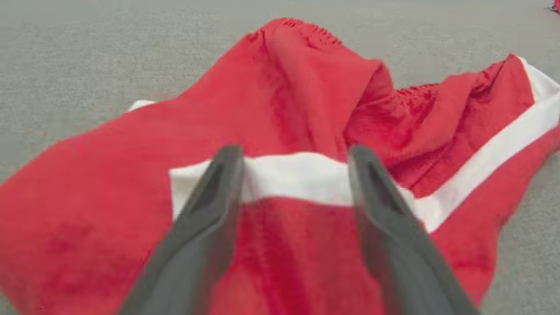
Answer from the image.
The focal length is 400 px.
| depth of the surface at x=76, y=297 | 12.2 centimetres |
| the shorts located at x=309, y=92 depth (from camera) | 16.5 centimetres |
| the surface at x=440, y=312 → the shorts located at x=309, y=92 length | 11.4 centimetres |
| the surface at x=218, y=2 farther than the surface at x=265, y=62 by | 48.4 centimetres |
